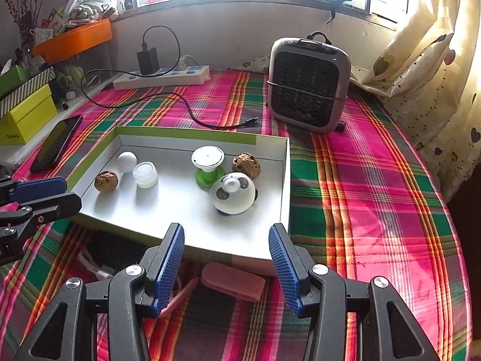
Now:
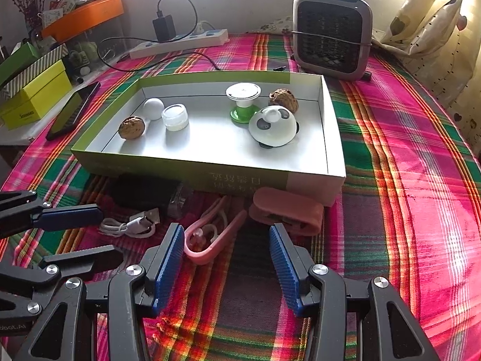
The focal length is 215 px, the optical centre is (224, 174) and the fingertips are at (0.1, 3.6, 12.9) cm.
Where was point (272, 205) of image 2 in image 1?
[217, 280]
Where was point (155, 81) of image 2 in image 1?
[131, 131]
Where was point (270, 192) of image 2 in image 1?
[217, 268]
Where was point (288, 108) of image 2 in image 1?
[249, 175]
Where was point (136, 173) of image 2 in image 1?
[108, 231]
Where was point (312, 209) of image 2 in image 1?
[253, 284]
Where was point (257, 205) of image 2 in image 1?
[204, 278]
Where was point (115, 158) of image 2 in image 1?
[90, 218]
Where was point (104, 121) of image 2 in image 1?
[82, 171]
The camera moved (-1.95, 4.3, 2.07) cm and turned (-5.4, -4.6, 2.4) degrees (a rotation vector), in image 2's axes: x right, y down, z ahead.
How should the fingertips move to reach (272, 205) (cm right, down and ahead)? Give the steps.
In image 1: (217, 280)
Lens distortion: too large to triangulate
Depth: about 12.7 cm
Right of the camera = (x - centre x) * depth / focal length = (272 - 224) * 12.7 / 215 = 2.8 cm
Down from the camera = (y - centre y) * depth / focal length = (205 - 174) * 12.7 / 215 = 1.8 cm
Offset = (right, down, depth) - fingertips = (2.8, 1.8, 12.7) - (0.1, 3.6, 12.9) = (2.7, -1.8, -0.2) cm
If I closed now, would that point be between the fingertips? maybe
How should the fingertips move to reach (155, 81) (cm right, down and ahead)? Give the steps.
In image 1: (131, 131)
Lens distortion: too large to triangulate
Depth: about 26.0 cm
Right of the camera: about -9.3 cm
Down from the camera: about -12.4 cm
Offset = (right, down, depth) - fingertips = (-9.3, -12.4, 26.0) - (0.1, 3.6, 12.9) = (-9.4, -16.0, 13.1) cm
If I closed now, would that point be between the fingertips? no
